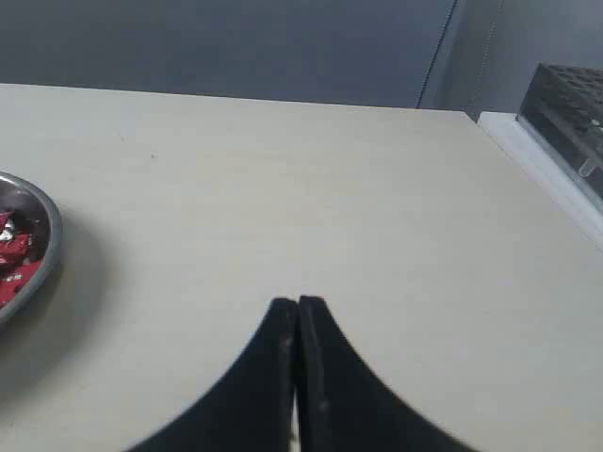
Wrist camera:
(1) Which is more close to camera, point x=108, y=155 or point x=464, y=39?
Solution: point x=108, y=155
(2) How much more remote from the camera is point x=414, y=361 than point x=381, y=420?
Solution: 260 mm
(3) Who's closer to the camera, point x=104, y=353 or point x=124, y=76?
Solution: point x=104, y=353
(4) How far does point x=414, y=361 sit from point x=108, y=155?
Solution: 365 mm
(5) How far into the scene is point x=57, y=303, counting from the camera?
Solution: 331 mm
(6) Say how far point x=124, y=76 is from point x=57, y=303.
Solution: 641 mm
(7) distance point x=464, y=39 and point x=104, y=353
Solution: 968 mm
